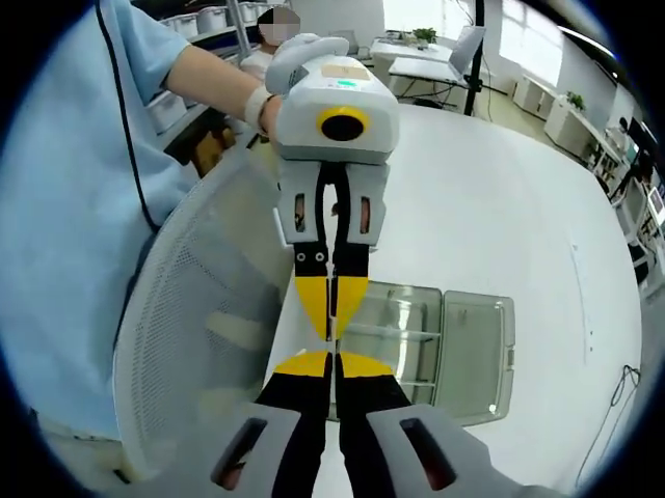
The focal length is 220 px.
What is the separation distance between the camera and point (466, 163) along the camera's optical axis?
0.394m

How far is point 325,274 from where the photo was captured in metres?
0.140

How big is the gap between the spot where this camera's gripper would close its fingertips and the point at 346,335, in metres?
0.139

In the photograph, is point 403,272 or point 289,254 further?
point 289,254

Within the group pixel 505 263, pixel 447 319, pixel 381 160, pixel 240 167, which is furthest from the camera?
pixel 505 263

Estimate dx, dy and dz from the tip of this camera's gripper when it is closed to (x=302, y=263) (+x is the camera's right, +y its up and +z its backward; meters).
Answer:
(-0.023, 0.056, -0.014)

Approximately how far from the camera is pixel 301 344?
0.847 ft

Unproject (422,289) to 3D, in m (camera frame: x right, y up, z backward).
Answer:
(0.100, -0.041, -0.232)

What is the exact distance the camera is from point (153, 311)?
0.171 m

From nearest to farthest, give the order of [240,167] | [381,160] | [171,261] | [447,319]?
1. [381,160]
2. [171,261]
3. [447,319]
4. [240,167]

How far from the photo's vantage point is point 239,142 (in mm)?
1678

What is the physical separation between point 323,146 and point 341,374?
12.4 cm

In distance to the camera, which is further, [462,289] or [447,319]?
[462,289]

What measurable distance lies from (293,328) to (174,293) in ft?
0.513

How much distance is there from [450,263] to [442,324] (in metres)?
0.113

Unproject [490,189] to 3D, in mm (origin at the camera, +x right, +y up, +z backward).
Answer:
(323, 133, -353)

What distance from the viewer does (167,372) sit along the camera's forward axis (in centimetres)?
16.9

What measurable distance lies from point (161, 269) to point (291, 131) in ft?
0.652

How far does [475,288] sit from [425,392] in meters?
0.162

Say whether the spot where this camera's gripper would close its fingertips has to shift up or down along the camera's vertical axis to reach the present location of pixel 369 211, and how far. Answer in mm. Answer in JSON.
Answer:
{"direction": "up", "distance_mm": 91}

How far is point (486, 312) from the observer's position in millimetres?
223

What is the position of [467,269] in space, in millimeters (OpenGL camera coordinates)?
(197, -23, -281)

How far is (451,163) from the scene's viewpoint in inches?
15.60

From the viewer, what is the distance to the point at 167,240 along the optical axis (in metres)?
0.191

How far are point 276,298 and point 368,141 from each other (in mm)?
275

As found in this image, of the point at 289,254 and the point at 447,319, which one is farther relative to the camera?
the point at 289,254

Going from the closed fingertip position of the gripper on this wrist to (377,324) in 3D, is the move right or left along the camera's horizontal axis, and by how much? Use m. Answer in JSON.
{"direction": "right", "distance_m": 0.051}
